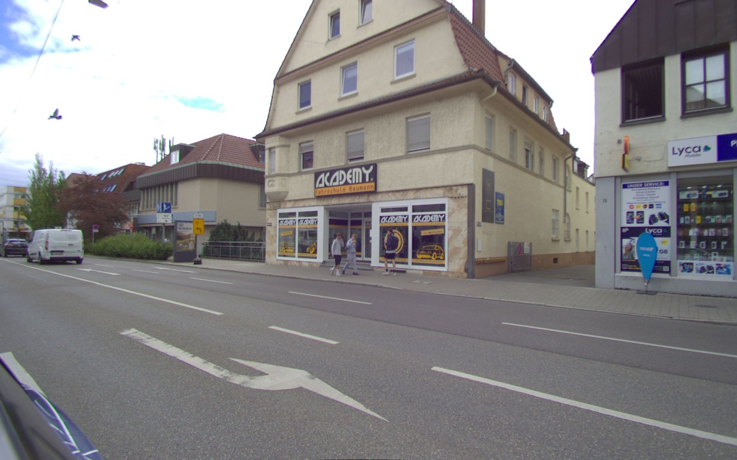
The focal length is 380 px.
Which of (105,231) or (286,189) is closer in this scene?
(286,189)

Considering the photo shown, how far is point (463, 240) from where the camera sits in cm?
1399

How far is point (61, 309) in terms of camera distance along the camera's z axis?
7.97 meters

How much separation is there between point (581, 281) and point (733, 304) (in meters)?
5.03

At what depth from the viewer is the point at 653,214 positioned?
10.5 metres

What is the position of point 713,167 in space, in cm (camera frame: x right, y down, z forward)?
(882, -151, 963)

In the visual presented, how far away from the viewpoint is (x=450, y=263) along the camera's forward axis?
14274 mm

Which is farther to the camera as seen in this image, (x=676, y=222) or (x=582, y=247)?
(x=582, y=247)

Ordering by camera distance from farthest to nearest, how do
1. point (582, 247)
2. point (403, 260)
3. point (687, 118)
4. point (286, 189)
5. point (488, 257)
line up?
point (582, 247) → point (286, 189) → point (403, 260) → point (488, 257) → point (687, 118)

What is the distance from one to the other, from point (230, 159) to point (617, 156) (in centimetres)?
3201

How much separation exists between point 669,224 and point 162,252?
25.8m

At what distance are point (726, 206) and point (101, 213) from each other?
150 feet

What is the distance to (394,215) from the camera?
16089 millimetres

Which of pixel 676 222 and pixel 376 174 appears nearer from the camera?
pixel 676 222

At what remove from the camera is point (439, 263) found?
14.6 metres

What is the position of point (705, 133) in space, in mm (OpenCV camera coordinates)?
(8723, -2356, 9744)

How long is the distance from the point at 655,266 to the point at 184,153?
3975cm

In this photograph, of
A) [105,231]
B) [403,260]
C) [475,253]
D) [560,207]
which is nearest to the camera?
[475,253]

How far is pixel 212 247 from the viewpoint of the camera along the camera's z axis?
100ft

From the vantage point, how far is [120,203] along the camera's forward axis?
42.2 m

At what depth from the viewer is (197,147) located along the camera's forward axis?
132 feet

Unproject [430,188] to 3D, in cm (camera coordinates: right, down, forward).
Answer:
(262, -153, 1492)

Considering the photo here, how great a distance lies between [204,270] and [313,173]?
24.4ft
